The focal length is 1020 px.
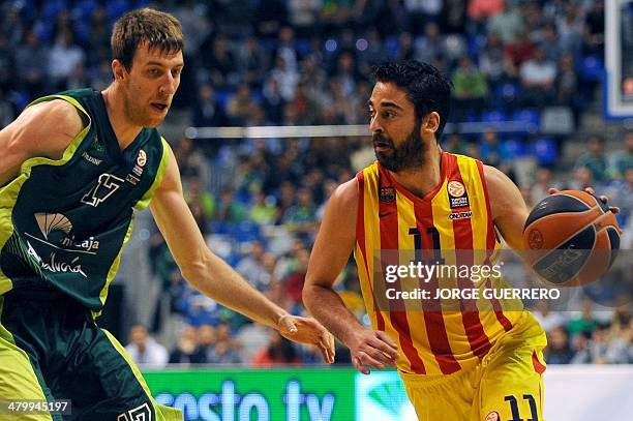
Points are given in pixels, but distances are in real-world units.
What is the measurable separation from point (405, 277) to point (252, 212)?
8.14 m

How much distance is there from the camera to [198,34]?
16.6 meters

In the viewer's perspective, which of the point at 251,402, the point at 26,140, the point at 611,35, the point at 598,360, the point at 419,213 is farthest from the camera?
the point at 611,35

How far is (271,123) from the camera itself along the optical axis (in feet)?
48.4

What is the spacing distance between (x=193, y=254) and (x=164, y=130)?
9085 millimetres

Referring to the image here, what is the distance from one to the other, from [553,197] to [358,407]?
2723 millimetres

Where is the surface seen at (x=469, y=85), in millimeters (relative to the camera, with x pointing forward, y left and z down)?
(14453, -2170, -1780)

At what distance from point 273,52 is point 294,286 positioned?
638 cm

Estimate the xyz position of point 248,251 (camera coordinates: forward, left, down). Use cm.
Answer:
(1191, 79, 48)

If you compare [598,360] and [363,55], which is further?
[363,55]

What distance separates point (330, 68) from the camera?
15586 millimetres

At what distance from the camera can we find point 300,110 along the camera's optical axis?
48.1 ft

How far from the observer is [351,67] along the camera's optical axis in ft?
50.3

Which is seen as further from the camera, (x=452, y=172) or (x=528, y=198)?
(x=528, y=198)

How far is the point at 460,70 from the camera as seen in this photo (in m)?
14.7

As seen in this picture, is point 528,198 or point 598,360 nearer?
point 598,360

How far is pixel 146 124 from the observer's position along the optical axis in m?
4.39

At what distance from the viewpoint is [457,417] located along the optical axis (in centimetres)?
466

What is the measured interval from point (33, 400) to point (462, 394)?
1.95 meters

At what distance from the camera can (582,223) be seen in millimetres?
4613

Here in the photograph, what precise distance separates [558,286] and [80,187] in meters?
2.60

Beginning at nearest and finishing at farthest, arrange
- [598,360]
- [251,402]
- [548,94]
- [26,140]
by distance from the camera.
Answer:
[26,140] → [251,402] → [598,360] → [548,94]

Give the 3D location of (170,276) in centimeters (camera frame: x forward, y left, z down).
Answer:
(1130, 163, 74)
